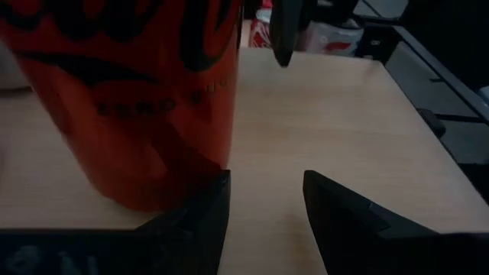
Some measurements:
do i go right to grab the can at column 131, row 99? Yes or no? No
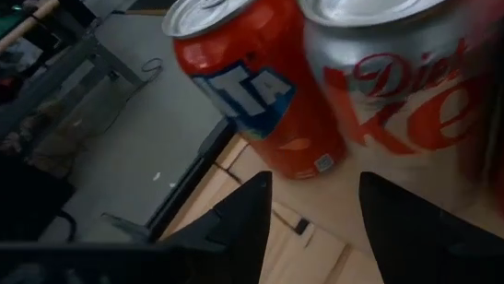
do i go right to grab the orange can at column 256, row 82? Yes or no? No
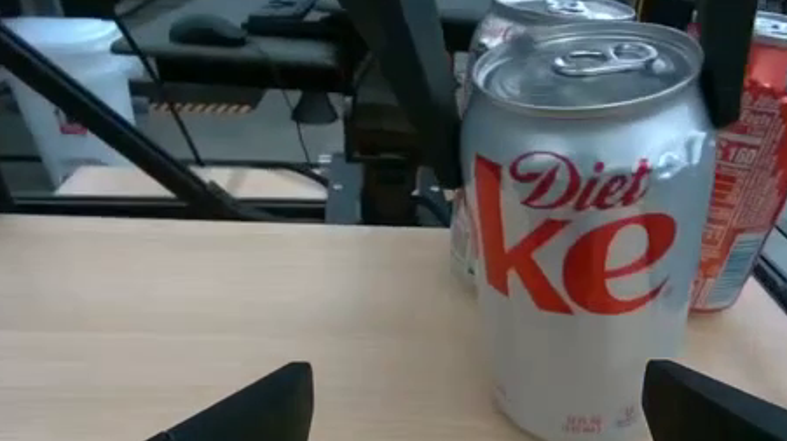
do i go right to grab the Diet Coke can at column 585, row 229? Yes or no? Yes
